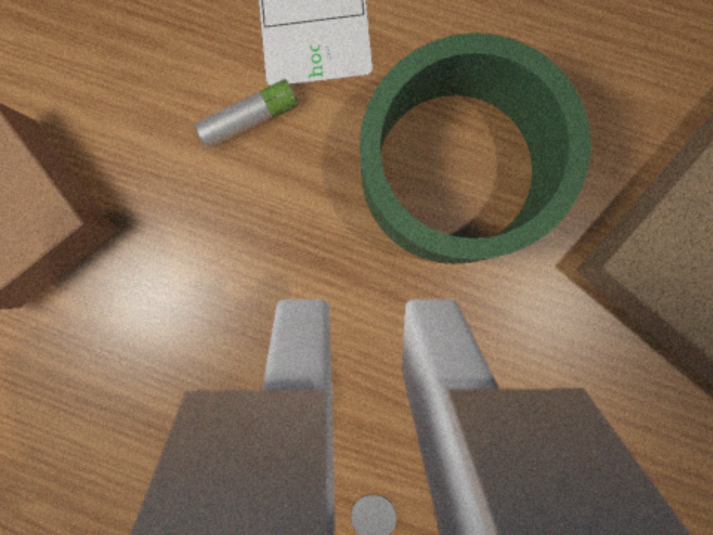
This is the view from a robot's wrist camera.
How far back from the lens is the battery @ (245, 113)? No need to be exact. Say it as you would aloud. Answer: twenty-five centimetres
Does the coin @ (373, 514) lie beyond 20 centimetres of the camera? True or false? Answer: true
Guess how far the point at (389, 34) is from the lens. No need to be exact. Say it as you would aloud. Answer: twenty-six centimetres
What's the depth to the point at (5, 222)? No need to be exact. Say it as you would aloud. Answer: twenty-three centimetres
